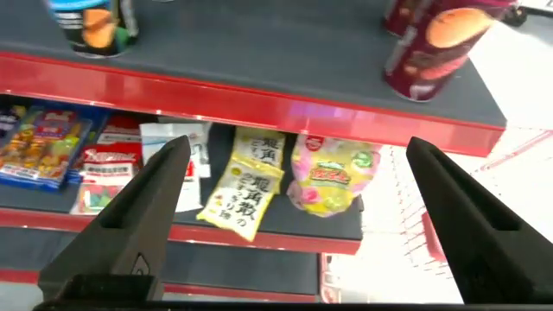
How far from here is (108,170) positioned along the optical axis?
24.20 inches

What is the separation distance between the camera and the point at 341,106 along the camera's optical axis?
0.29m

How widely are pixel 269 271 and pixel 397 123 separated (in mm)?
805

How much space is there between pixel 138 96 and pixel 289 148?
1.697 feet

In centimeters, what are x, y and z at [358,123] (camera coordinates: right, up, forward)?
(8.9, 3.6, 29.9)

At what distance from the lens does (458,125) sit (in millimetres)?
298

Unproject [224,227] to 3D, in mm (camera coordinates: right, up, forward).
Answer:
(-105, -147, 597)

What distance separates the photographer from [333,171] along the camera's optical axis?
22.71 inches

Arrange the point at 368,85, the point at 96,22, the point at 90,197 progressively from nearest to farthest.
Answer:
1. the point at 96,22
2. the point at 368,85
3. the point at 90,197

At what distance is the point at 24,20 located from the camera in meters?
0.28

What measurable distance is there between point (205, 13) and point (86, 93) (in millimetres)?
163

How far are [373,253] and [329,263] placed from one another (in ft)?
0.91

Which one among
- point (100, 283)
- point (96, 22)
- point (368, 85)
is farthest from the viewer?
point (368, 85)

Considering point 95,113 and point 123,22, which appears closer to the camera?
point 123,22

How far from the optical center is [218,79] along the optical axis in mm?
273

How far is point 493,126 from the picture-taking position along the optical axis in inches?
11.86

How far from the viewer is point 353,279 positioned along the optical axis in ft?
3.70

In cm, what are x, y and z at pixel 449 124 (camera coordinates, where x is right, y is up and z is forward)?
(18.6, 3.5, 29.7)

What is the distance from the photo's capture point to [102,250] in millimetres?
70

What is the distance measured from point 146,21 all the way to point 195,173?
38.4 cm

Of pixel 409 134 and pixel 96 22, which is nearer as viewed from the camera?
pixel 96 22

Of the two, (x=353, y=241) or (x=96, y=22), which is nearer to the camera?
(x=96, y=22)

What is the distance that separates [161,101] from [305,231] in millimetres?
473
